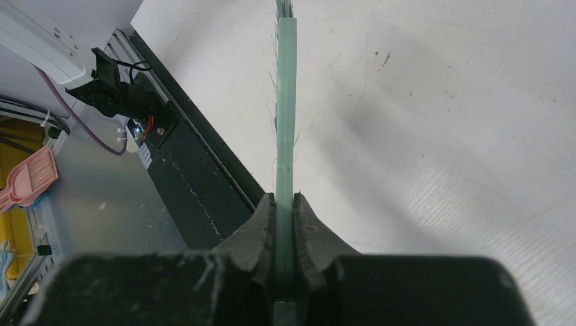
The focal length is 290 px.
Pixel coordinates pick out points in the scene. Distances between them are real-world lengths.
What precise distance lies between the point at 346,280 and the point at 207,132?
1.623 ft

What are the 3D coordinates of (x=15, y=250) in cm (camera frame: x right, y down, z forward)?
(-177.5, 58.0, 190.5)

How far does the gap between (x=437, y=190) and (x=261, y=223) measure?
0.258 m

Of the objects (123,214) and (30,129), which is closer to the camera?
(123,214)

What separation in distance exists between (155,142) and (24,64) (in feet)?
1.403

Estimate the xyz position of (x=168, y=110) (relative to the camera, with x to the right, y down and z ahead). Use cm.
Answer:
(-22.6, -10.0, 55.9)

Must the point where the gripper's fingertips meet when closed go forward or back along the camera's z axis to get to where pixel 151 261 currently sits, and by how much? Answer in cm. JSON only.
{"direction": "back", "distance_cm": 11.6}

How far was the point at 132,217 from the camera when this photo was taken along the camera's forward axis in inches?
22.15

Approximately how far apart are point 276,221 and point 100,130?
2.402ft

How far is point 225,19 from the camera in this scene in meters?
0.523

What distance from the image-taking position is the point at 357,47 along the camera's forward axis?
14.82 inches

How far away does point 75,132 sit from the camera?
75.9cm

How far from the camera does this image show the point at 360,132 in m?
0.353

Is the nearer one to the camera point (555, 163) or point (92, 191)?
point (555, 163)

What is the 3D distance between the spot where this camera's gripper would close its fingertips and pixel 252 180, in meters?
0.286

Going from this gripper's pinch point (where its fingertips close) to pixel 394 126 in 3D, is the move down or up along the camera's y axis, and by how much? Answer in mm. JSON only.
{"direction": "up", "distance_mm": 59}

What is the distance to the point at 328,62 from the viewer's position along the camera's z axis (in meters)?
0.395

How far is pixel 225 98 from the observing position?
0.485 meters

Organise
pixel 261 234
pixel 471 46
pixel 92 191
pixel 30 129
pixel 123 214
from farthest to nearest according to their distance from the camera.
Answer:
1. pixel 30 129
2. pixel 92 191
3. pixel 123 214
4. pixel 471 46
5. pixel 261 234

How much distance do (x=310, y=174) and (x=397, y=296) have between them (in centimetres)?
34.9

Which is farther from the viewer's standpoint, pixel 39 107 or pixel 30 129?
pixel 30 129

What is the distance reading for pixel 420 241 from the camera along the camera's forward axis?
298 millimetres

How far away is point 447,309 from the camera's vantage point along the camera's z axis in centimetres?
2.9

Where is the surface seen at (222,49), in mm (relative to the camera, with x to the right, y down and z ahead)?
(-111, -198, 512)

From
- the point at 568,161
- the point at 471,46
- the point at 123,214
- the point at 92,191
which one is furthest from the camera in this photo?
the point at 92,191

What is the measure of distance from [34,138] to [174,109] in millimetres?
2940

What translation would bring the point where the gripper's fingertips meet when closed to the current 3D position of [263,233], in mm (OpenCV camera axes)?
(-6, 4, -59)
